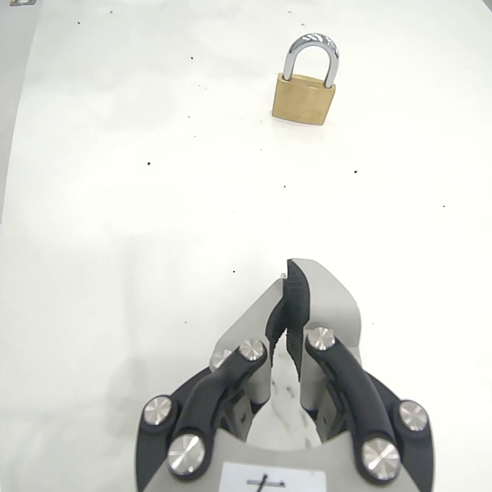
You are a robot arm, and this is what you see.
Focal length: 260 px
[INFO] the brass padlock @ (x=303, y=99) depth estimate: 21 cm.
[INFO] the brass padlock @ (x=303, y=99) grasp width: 4 cm.
